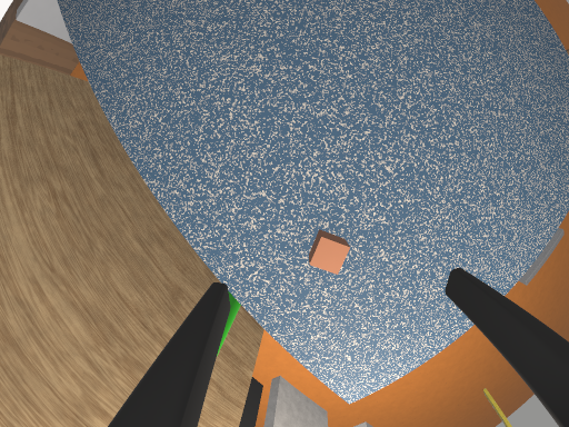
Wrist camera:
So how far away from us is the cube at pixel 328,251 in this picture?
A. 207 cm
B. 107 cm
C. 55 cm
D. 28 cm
D
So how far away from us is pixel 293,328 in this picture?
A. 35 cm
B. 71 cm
A
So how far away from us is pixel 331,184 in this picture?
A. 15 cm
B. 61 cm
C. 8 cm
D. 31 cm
D
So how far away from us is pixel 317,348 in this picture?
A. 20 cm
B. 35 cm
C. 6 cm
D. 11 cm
B
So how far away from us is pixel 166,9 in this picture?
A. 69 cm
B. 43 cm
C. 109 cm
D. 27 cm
D
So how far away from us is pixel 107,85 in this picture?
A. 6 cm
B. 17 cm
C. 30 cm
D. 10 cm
C
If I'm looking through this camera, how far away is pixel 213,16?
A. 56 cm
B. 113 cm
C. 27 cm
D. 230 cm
C
